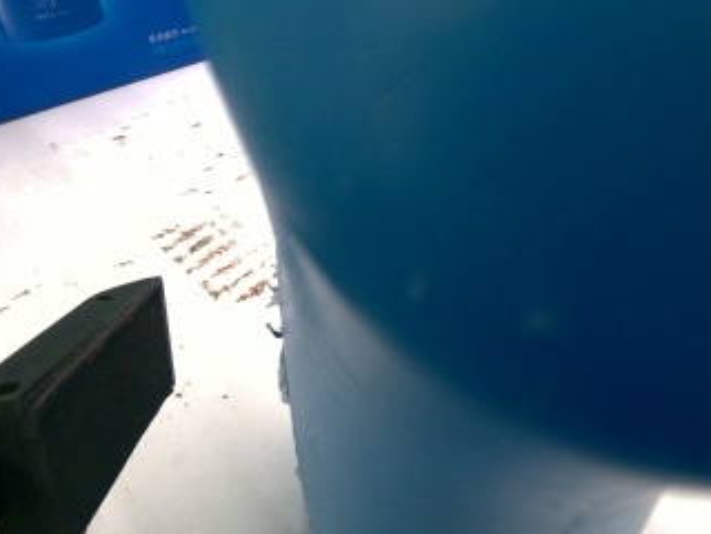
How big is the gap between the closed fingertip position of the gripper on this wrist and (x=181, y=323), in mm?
124

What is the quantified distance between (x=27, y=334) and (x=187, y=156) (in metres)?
0.146

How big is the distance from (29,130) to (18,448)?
35.0 cm

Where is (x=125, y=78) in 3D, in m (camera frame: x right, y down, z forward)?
(-0.184, -0.150, 0.383)

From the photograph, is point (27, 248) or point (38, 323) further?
point (27, 248)

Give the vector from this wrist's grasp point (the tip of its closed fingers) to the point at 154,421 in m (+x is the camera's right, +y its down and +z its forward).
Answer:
(-0.080, 0.049, 0.058)

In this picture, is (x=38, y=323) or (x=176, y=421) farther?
(x=38, y=323)

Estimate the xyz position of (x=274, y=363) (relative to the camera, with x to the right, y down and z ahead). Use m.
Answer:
(-0.032, 0.038, 0.190)

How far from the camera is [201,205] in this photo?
0.872ft

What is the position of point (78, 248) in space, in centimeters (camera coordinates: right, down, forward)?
(-13.8, -0.9, 24.0)

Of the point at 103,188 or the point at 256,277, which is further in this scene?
the point at 103,188

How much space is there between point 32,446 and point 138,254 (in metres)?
0.190

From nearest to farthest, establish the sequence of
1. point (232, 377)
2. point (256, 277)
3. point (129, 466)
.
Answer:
point (129, 466) < point (232, 377) < point (256, 277)

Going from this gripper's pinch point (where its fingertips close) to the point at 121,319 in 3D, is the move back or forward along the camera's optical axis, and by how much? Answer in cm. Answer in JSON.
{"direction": "back", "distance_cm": 3.0}

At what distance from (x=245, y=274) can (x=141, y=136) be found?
0.163 m

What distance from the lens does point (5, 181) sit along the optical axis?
11.21 inches

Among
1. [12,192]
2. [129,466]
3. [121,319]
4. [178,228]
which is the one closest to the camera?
[121,319]

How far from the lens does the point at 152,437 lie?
0.547ft

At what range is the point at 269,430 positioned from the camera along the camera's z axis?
169mm

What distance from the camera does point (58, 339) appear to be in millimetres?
74

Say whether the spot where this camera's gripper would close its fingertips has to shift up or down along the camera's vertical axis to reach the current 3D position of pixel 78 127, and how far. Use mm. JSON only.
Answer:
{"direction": "up", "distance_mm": 104}

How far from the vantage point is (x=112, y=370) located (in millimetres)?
79

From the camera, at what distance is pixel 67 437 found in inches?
2.62

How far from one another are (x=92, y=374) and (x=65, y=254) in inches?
7.66

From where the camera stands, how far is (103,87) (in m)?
0.374

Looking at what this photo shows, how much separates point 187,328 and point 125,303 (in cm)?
12.1

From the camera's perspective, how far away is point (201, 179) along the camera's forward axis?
11.25 inches
